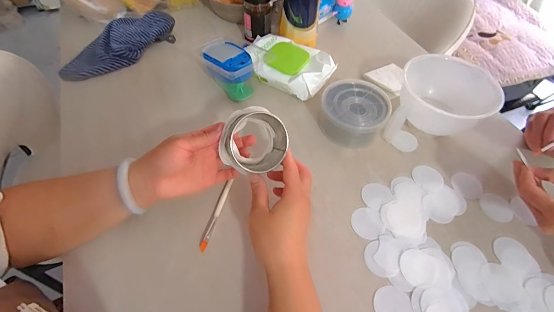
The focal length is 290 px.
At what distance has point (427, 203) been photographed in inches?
17.88

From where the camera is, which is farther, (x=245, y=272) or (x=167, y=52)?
(x=167, y=52)

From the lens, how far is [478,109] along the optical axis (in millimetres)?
461

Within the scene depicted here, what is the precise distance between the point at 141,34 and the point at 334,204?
0.56 m

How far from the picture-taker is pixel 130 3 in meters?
0.68

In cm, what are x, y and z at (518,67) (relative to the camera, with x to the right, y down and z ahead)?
(111.0, -40.5, 135.0)

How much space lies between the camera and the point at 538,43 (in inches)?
57.49

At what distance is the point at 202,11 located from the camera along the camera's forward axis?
0.76 meters

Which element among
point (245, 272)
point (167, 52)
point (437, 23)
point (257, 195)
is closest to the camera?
point (257, 195)

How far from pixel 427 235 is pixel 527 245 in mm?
145

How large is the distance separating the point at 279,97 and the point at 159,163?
0.922 ft

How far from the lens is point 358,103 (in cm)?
50.5

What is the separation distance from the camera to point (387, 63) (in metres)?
0.67

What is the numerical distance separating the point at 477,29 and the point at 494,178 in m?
1.33

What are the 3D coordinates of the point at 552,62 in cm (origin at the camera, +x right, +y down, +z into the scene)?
(131.3, -44.5, 140.3)

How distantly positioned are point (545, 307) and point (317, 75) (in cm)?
47.1

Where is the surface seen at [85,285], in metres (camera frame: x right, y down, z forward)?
(-0.239, 0.161, 0.366)

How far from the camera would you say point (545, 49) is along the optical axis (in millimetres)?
1437

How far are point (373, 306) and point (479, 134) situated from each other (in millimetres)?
389

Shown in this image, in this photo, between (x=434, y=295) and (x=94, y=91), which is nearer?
(x=434, y=295)

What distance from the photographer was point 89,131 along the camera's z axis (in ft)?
1.79

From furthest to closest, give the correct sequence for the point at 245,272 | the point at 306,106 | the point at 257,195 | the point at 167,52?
the point at 167,52, the point at 306,106, the point at 245,272, the point at 257,195

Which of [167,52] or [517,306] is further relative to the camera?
[167,52]
